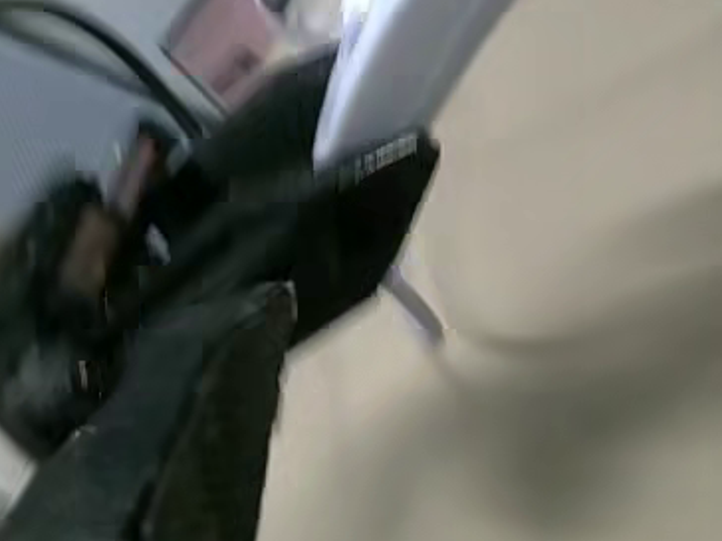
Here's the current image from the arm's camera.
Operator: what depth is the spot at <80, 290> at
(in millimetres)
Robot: 157 mm
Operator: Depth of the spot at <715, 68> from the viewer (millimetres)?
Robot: 214 mm
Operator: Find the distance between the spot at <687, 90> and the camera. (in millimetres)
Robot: 220 mm
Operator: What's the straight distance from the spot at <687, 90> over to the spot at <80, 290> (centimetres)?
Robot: 17.2 cm
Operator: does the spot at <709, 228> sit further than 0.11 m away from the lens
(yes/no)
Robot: yes
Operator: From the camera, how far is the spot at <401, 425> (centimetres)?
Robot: 28.4 cm
